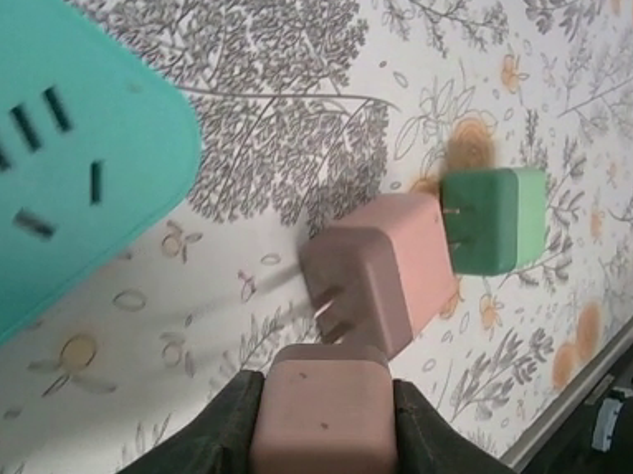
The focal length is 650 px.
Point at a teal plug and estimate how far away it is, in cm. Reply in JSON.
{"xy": [494, 210], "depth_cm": 24.5}
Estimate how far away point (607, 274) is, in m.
0.419
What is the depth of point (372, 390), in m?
0.122
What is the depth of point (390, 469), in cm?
11.0
